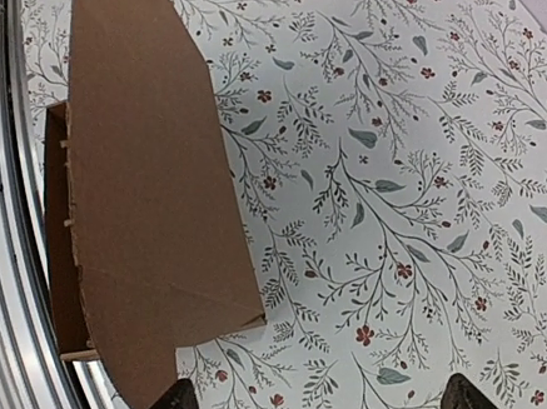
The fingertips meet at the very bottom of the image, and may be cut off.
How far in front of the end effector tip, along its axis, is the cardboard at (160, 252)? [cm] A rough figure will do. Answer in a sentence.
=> The approach-axis offset between the TCP and the cardboard at (160, 252) is 10 cm.
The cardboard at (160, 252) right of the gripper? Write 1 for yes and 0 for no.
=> 0
